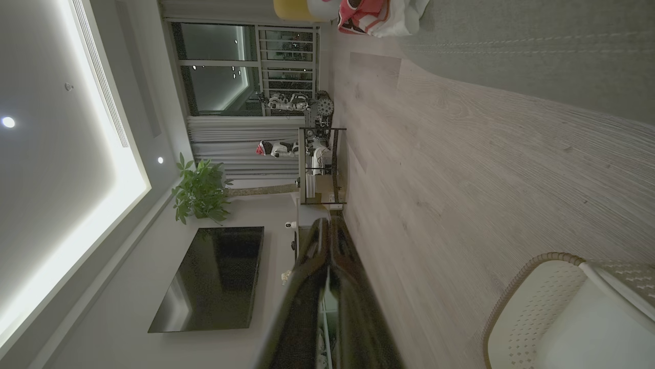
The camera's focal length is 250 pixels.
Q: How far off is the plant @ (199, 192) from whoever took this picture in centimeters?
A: The camera is 371 centimetres from the plant @ (199, 192).
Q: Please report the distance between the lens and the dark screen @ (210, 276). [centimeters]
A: Somewhere near 263 centimetres.
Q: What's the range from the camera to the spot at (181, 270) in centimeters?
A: The camera is 273 centimetres from the spot at (181, 270).
